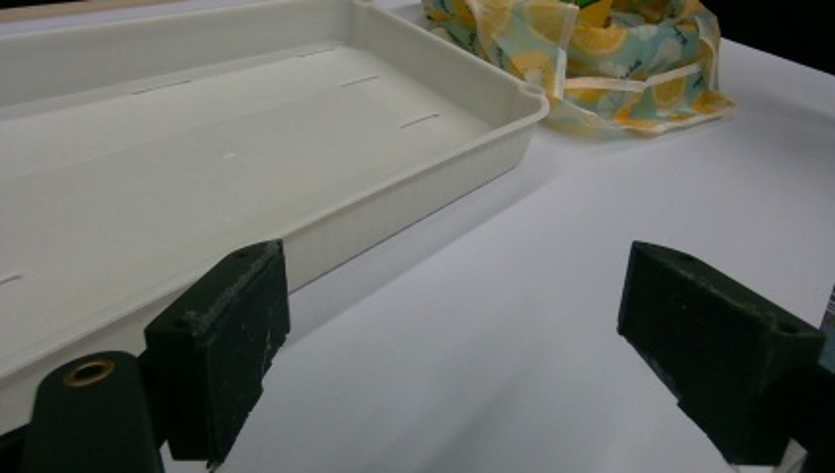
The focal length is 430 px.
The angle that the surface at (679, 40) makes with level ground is 62°.
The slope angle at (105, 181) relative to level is 1°.
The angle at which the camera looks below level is 45°.
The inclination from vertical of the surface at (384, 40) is 12°.
